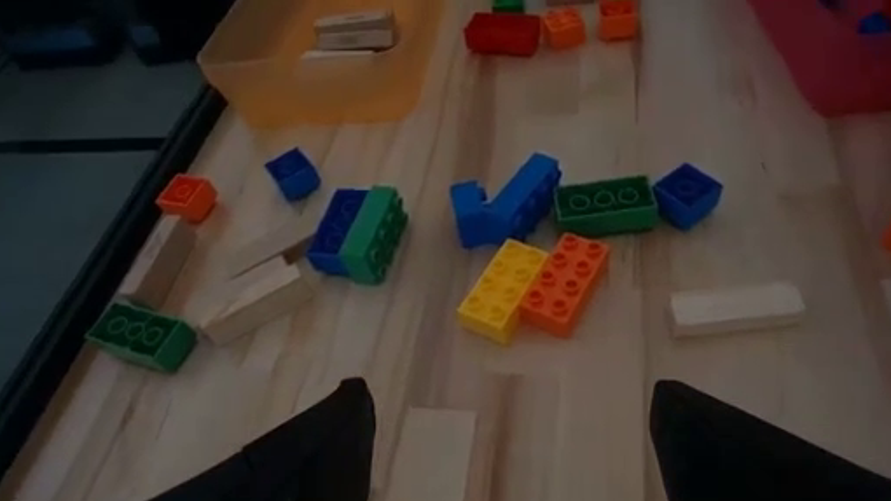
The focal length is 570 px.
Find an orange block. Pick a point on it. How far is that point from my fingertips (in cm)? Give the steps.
Where the fingertips would meet: pixel (522, 412), depth: about 11.0 cm
Orange block: pixel (558, 297), depth: about 33.6 cm
Forward = object depth - fingertip depth = 33.6 - 11.0 = 22.6 cm
Right of the fingertips: about 4.2 cm
Down from the fingertips: about -2.9 cm
Total distance = sqrt(forward^2 + right^2 + down^2) = sqrt(22.6^2 + 4.2^2 + (-2.9)^2) = 23.2 cm
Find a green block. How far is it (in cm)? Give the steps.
Pixel: (608, 206)
Edges: (555, 213), (656, 202)
Apparent span = sqrt((656 - 555)^2 + (213 - 202)^2) = 102 px
Physical span: about 6.6 cm
Depth = focal length * physical span / apparent span = 570 * 6.6 / 102 = 36.9 cm
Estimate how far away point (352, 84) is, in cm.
47.3
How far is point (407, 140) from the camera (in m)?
0.477
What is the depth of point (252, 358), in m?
0.374
